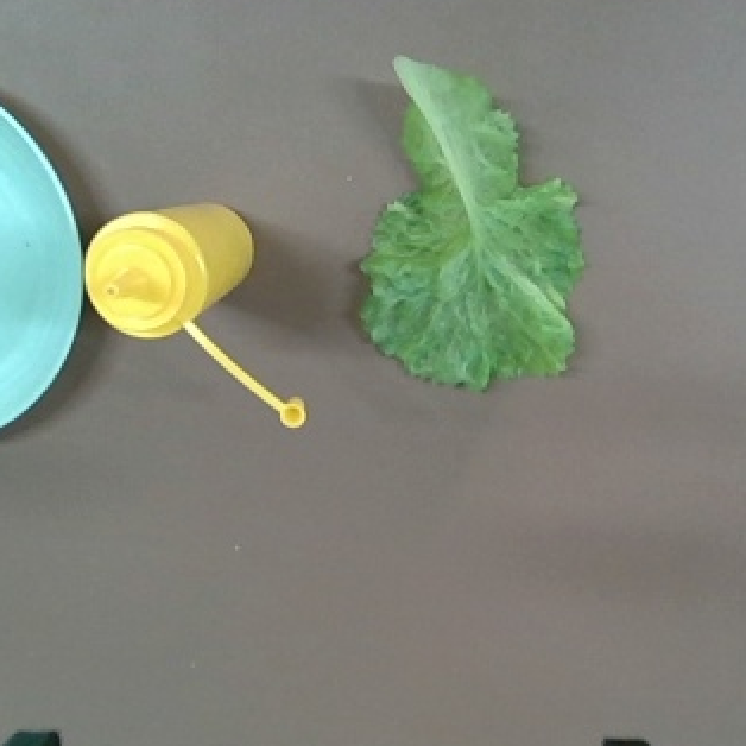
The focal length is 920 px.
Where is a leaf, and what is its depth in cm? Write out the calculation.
Location: (471, 267)
Opposite edges: (455, 383), (499, 111)
Span in the image = sqrt((499 - 455)^2 + (383 - 111)^2) = 276 px
True span ≈ 14.0 cm
Distance = focal length * true span / span in the image = 920 * 14.0 / 276 = 46.7 cm
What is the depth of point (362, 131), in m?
0.469
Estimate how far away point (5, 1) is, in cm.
45.3
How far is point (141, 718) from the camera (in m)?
0.567
